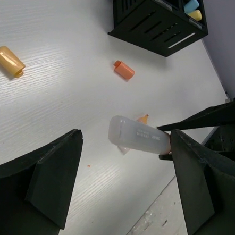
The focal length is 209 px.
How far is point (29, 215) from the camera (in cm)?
7.4
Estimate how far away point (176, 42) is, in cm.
48.8
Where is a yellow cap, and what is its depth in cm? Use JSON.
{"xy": [8, 60], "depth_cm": 28.8}
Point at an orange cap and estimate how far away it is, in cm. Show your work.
Location: (123, 69)
Opposite edges: (114, 63), (132, 77)
Apparent span = √((132 − 114)² + (77 − 63)²) = 23 px
Physical span ≈ 4.6 cm
Depth = focal length × physical span ÷ apparent span = 209 × 4.6 ÷ 23 = 41.8 cm
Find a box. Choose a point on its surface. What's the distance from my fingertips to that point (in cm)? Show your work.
Where the fingertips would meet: pixel (125, 133), depth ≈ 14.9 cm
Box: pixel (156, 17), depth ≈ 39.8 cm
Forward = object depth − fingertip depth = 39.8 − 14.9 = 24.9 cm
Right of the fingertips ≈ 4.9 cm
Down from the fingertips ≈ -19.5 cm
Straight-line distance = √(forward² + right² + down²) = √(24.9² + 4.9² + (-19.5)²) = 32.0 cm
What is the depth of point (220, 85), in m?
0.74
